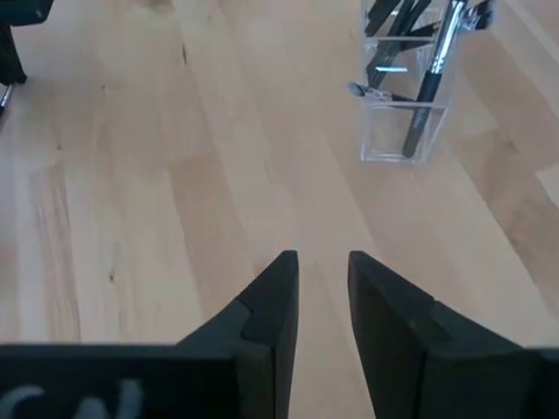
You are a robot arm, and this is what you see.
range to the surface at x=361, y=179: 12 inches.
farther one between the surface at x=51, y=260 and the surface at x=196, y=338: The surface at x=51, y=260.
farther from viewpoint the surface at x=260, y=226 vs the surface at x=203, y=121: The surface at x=203, y=121.
